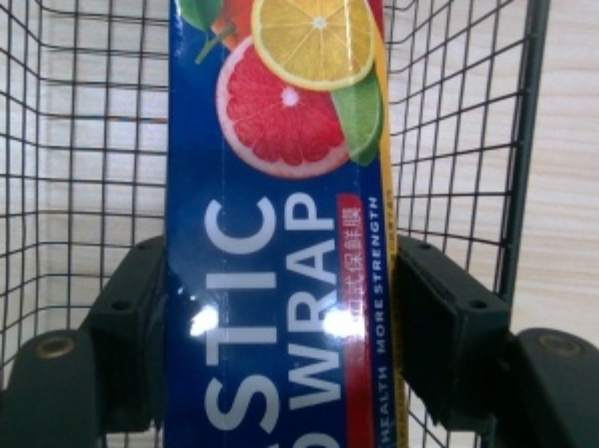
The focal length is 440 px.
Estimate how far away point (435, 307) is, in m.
0.072
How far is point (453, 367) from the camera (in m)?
0.068
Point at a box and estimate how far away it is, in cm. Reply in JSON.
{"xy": [287, 411], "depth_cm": 6.8}
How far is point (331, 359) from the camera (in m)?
0.070
